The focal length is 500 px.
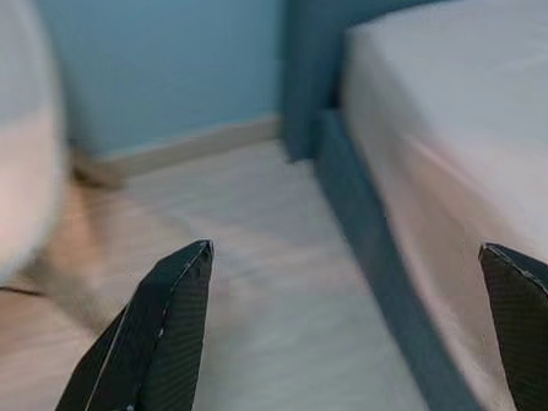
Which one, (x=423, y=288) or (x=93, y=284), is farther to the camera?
(x=93, y=284)

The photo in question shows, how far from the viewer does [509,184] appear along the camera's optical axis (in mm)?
494

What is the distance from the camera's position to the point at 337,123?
0.807 m

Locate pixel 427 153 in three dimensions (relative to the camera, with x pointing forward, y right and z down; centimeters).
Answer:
(52.8, 16.4, -5.5)

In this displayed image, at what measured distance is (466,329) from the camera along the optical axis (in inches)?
20.62

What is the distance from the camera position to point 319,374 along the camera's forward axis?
2.674 feet

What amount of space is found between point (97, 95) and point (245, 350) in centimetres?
49.2

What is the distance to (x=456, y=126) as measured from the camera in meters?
0.544

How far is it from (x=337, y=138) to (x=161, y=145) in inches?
15.31

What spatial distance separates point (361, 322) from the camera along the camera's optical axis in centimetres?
85.0

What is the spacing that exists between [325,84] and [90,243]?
1.635ft

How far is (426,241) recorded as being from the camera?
1.788ft

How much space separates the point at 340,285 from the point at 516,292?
0.797m

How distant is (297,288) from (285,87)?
359 mm

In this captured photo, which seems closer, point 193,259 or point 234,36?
point 193,259

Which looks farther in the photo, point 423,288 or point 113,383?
point 423,288

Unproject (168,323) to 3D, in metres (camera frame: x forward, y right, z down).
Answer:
(0.083, -0.017, 0.019)

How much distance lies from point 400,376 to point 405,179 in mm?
401

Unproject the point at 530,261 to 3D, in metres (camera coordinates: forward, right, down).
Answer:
(0.099, 0.052, 0.012)

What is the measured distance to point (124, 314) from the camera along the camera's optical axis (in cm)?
8.3

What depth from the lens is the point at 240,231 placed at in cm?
91.9

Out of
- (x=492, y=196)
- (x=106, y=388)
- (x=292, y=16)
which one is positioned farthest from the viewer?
(x=292, y=16)

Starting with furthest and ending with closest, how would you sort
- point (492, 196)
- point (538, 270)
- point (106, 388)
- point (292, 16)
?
point (292, 16) > point (492, 196) > point (538, 270) > point (106, 388)
